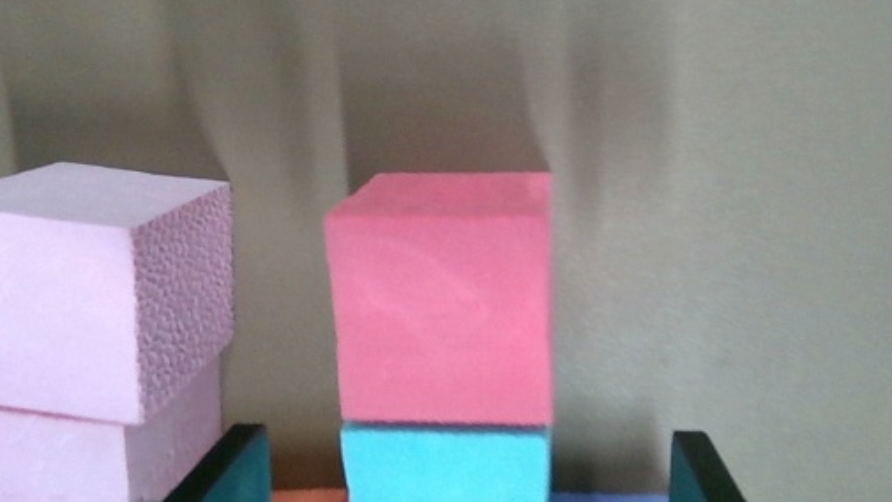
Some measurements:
Input: Can you confirm the pale pink block at <90, 274> lies to the right of the end effector?
A: No
B: Yes
Output: A
Input: Up or down in my own frame, to aim at the pale pink block at <90, 274>?
A: down
B: up
Output: B
Input: how far is the light blue block at <447, 501> off the gripper centerline, left or right (inches)?
Output: 0.3 inches left
Input: How far in front of the tool tip does the light blue block at <447, 501> sit along the tool axis, ignoring sideways offset?
A: 1.1 inches
B: 0.6 inches
Output: A
Input: Find the depth of the pale pink block at <90, 274>.
A: 7.3 inches
B: 10.4 inches
Output: A
